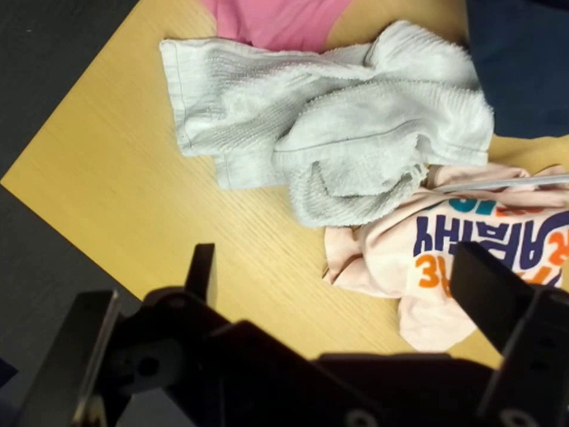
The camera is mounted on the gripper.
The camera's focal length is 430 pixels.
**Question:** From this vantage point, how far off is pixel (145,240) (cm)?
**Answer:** 52.7

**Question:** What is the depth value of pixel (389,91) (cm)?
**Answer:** 40.7

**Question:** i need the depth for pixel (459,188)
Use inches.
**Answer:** 17.1

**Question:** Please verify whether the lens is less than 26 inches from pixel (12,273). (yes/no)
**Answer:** no

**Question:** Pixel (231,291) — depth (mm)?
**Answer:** 551

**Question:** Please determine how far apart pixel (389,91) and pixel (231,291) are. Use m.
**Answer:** 0.304

